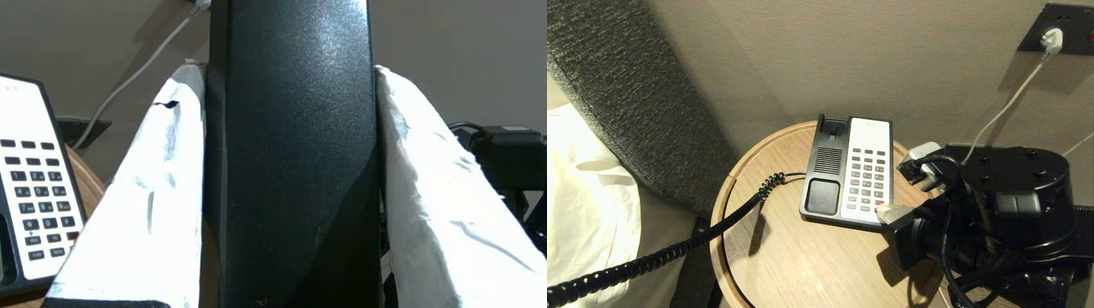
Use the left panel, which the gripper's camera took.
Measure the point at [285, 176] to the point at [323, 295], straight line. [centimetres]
~2.1 cm
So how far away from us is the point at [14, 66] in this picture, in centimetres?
That's 66.7 cm.
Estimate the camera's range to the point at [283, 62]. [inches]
Somewhere near 4.0 in.
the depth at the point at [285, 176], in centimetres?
Maybe 9.6 cm.
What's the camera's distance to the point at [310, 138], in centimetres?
The depth is 9.8 cm.
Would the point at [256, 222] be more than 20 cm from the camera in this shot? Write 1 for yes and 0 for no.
0
